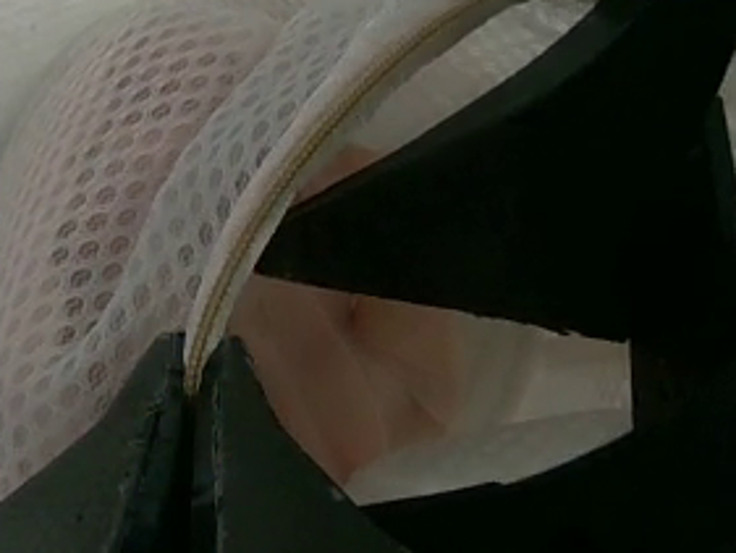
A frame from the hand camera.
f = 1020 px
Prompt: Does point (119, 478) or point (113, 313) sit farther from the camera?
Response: Point (113, 313)

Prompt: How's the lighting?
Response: Dim, with muted colours

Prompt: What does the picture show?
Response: Dark gripper jaws hold the zippered edge of a white mesh bag, with something pinkish visible behind.

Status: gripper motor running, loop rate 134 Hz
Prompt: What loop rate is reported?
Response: 134 Hz

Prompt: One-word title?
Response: Zipper

